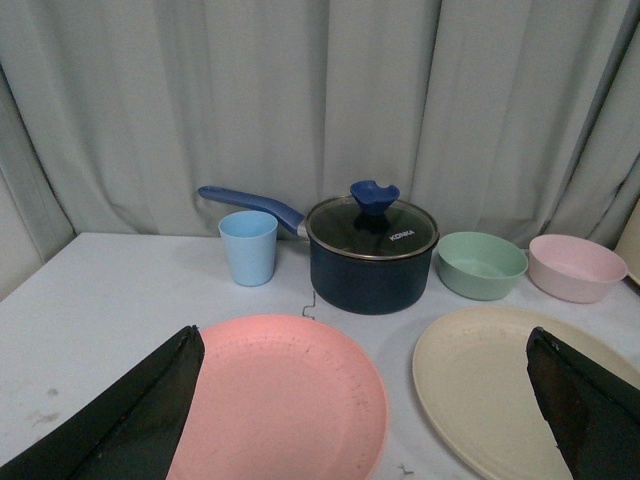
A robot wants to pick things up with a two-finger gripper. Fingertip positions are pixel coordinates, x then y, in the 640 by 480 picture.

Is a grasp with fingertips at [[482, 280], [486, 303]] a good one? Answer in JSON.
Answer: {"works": true}

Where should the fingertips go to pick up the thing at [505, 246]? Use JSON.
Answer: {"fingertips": [[504, 272], [532, 279]]}

